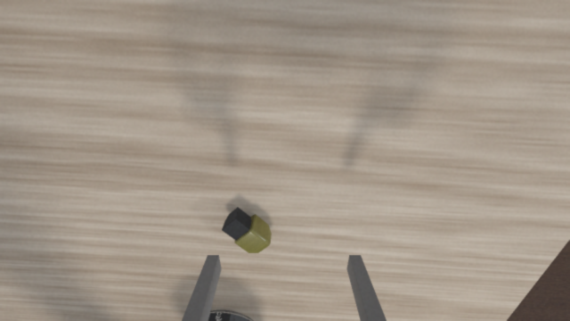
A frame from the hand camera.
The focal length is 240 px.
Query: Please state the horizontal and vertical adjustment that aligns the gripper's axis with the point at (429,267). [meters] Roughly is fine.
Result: right: 0.12 m, down: 0.07 m
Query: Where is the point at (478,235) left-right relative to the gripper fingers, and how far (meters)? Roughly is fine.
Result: right: 0.14 m
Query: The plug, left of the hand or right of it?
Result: left
